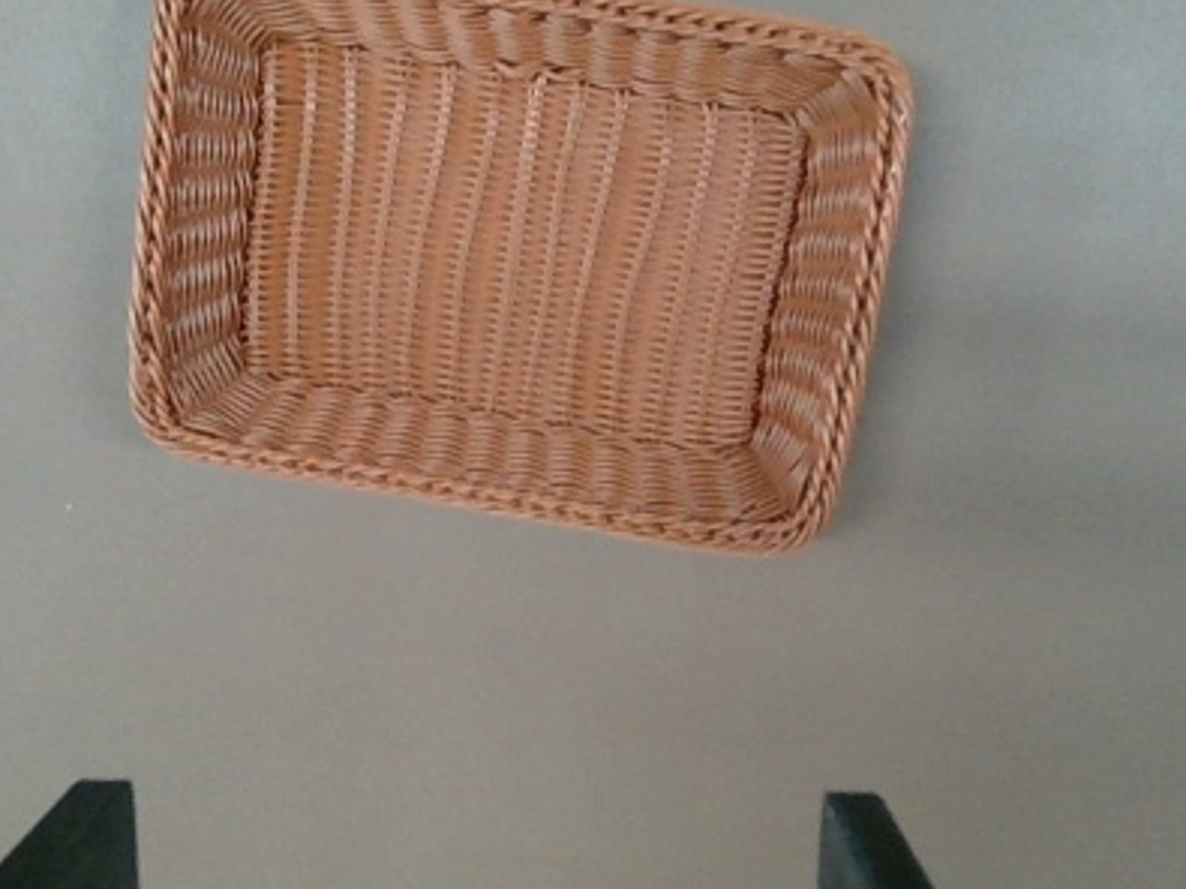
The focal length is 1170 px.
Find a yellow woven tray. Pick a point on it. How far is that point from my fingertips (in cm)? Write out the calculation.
Where the fingertips would meet: pixel (480, 855), depth ~ 16.4 cm
Yellow woven tray: pixel (499, 238), depth ~ 59.2 cm
Forward = object depth - fingertip depth = 59.2 - 16.4 = 42.8 cm
Right of the fingertips ~ -1.7 cm
Down from the fingertips ~ -15.2 cm
Straight-line distance = sqrt(forward**2 + right**2 + down**2) = sqrt(42.8**2 + (-1.7)**2 + (-15.2)**2) = 45.5 cm
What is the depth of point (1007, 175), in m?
0.58
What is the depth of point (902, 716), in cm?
63.6
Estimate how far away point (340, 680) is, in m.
0.65
